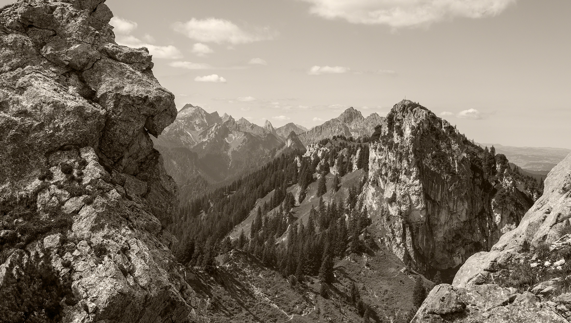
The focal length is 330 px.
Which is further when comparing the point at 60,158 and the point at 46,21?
the point at 46,21

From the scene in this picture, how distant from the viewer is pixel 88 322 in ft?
77.1

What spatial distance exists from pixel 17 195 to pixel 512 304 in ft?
121

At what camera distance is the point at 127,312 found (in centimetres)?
2459

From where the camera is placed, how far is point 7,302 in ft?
75.6

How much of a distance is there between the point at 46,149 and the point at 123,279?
555 inches

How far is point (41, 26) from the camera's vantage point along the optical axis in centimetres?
3534

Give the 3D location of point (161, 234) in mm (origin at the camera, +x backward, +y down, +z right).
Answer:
(-34969, 7741, -13241)

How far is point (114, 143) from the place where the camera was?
34531mm

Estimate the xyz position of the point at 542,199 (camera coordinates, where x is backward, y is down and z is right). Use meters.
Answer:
(-35.41, 4.14, 27.70)

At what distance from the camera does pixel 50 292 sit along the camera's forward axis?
24344mm

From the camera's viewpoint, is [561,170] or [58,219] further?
[561,170]

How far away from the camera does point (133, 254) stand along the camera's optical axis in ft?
87.5

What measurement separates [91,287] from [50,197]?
29.7 feet

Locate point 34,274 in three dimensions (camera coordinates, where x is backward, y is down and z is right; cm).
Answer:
(-2459, 846, -1882)

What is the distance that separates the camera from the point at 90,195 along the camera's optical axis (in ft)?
93.3

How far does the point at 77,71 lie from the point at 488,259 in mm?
44093

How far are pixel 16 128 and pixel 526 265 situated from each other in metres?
41.8

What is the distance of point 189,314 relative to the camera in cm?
3017

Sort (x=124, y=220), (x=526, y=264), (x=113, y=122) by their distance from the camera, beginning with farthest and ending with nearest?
1. (x=113, y=122)
2. (x=124, y=220)
3. (x=526, y=264)

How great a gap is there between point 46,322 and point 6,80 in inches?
865

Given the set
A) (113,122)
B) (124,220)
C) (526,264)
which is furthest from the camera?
(113,122)

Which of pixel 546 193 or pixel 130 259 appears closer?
pixel 130 259
